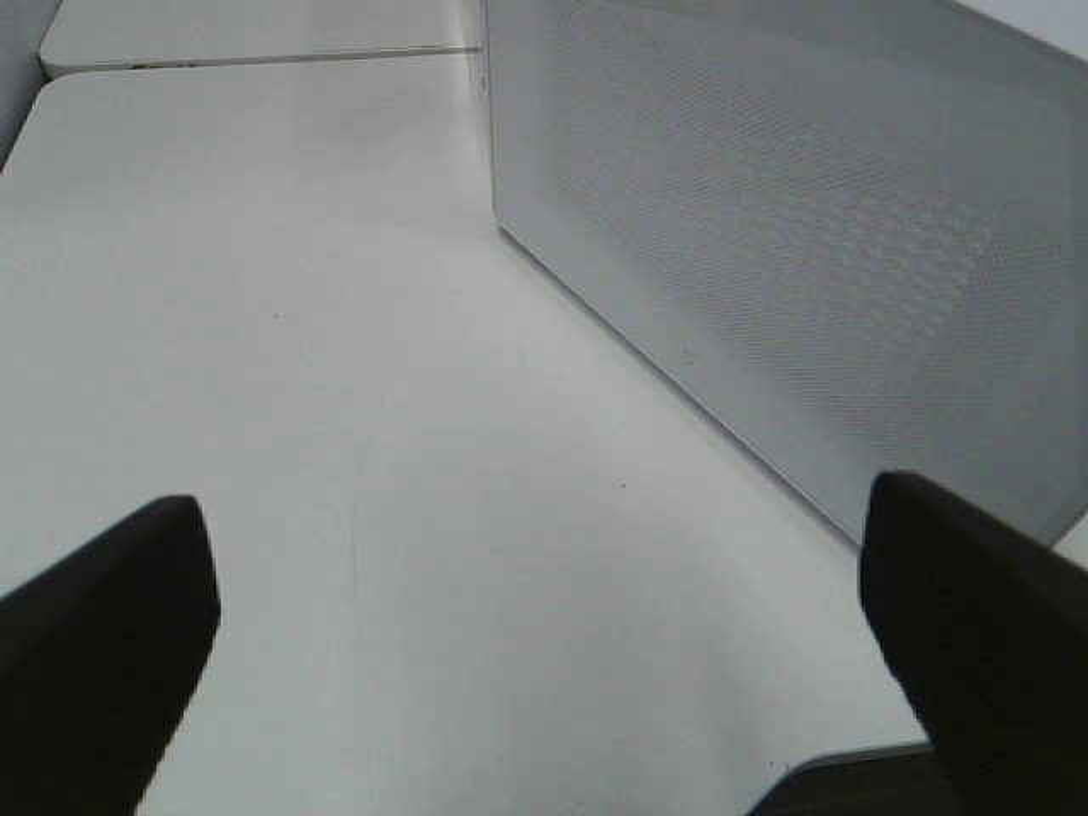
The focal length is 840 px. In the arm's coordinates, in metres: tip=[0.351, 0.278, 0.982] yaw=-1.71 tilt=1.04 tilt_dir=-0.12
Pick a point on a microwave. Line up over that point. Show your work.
Microwave: at (818, 203)
Going straight down, the gripper lands: below the picture
Offset right in the picture ≈ 0.106 m
Offset up in the picture ≈ 0.203 m
Picture right, in the arm's axes = (cos(yaw), sin(yaw)) = (cos(-1.71), sin(-1.71)) = (-0.139, -0.990)
Picture up, in the arm's axes = (-sin(yaw), cos(yaw)) = (0.990, -0.139)
Move = offset right × picture right + offset up × picture up = 0.106 × (-0.139, -0.990) + 0.203 × (0.990, -0.139) = (0.186, -0.133) m
New position = tip + move = (0.351, 0.278) + (0.186, -0.133) = (0.537, 0.145) m
Distance to move = √(0.186² + (-0.133)²) = 0.229 m
Already lined up (within 0.02 m)? 0.229 ≥ 0.02, so no
